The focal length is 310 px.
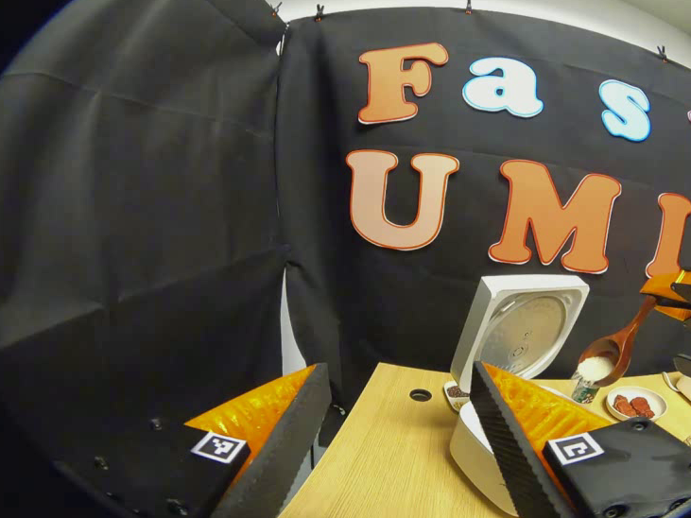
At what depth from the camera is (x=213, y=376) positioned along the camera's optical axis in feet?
2.286

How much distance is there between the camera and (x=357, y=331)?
1.004 metres

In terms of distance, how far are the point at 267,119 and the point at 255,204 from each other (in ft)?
1.058

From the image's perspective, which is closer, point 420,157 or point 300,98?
point 420,157

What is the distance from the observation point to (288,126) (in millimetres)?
880

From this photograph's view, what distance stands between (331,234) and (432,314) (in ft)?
1.379

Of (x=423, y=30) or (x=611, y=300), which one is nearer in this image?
(x=611, y=300)

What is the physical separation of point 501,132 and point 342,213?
535 mm

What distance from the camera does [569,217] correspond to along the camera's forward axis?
0.623 metres

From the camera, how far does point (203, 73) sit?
21.77 inches

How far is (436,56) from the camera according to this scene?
675 mm

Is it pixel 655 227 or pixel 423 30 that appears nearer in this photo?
pixel 655 227

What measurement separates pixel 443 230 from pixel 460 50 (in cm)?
63.4

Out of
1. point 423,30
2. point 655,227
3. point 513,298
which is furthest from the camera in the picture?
point 423,30

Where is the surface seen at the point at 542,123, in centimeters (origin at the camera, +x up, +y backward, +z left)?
(41.8, -60.7, -51.4)

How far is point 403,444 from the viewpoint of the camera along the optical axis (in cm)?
49.5

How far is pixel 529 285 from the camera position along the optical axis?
35.8 cm

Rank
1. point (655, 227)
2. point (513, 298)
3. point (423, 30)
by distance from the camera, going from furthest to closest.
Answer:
point (423, 30) → point (655, 227) → point (513, 298)

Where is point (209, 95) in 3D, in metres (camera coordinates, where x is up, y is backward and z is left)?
(0.445, -0.596, 0.362)

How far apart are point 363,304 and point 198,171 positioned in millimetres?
656

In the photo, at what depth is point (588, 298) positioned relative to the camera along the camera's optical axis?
64.0cm

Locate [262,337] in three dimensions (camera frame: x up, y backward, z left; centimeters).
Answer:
(-28.1, -90.5, 26.9)

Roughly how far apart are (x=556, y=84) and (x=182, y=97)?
3.210 feet
